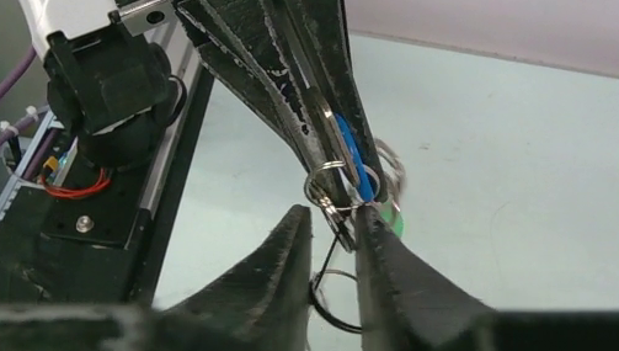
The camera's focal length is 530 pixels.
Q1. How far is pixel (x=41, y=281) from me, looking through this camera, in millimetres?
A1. Around 437 mm.

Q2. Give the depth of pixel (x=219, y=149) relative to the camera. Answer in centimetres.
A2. Around 54 cm.

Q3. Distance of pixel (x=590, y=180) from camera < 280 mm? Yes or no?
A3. No.

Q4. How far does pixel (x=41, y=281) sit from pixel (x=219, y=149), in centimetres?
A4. Around 20 cm.

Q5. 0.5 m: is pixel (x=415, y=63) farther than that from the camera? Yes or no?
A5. Yes.

